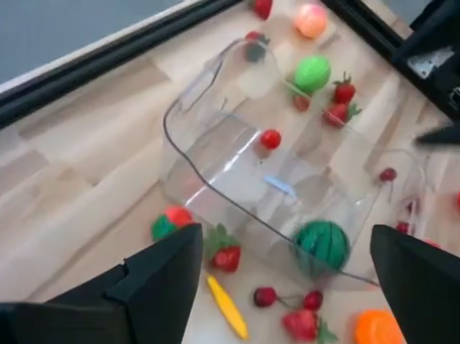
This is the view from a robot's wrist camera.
[INFO] range to the small green striped melon seen at 321,244 from gripper tips: 24.3 cm
